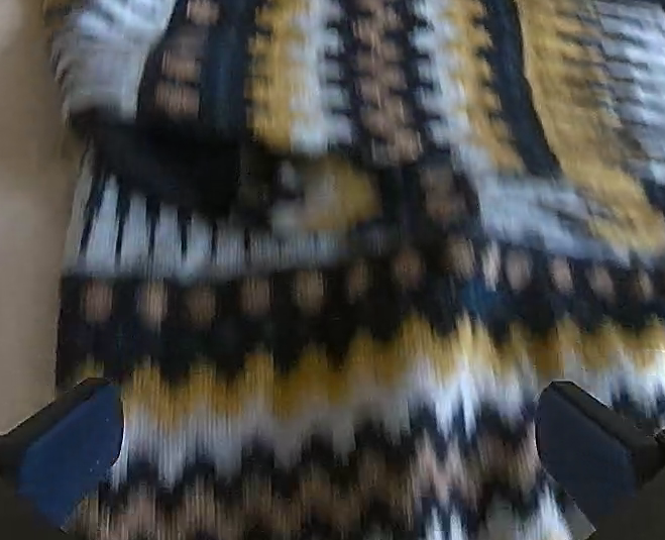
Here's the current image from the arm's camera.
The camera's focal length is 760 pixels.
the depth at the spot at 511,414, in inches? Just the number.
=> 9.3
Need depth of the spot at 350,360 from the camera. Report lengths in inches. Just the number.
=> 8.9
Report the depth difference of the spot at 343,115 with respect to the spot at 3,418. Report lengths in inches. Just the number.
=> 2.0
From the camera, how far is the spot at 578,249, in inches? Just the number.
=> 10.3
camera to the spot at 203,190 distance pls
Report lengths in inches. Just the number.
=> 9.7
